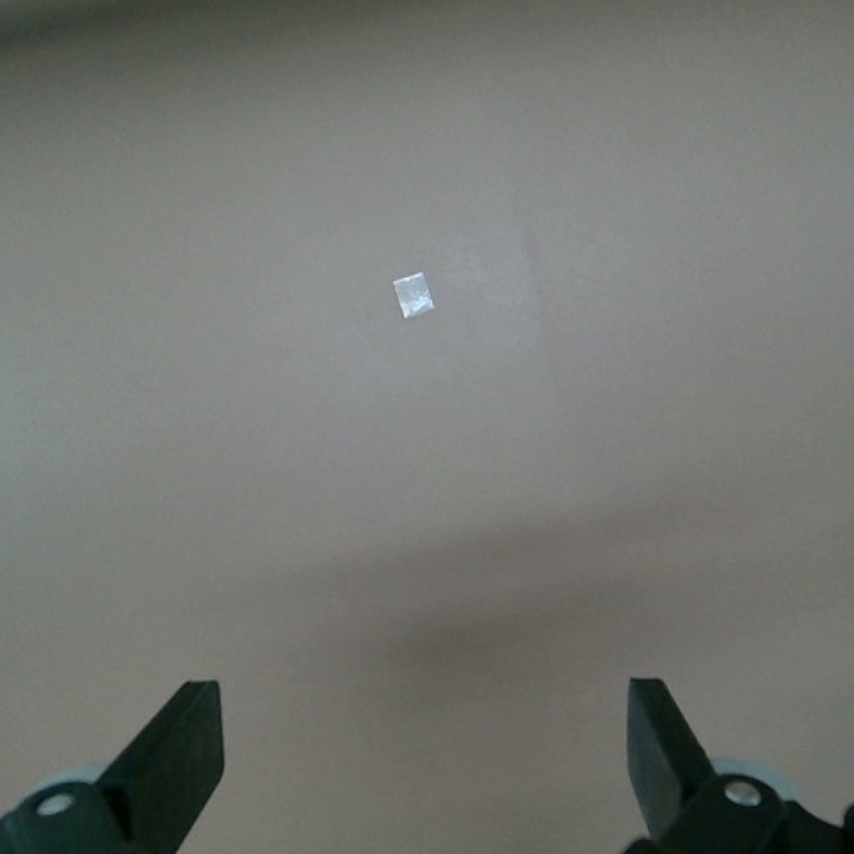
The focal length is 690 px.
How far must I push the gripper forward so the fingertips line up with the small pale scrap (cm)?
The small pale scrap: 37.8 centimetres.
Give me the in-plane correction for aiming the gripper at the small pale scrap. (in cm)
It needs 3.2 centimetres to the left and 13.8 centimetres up.
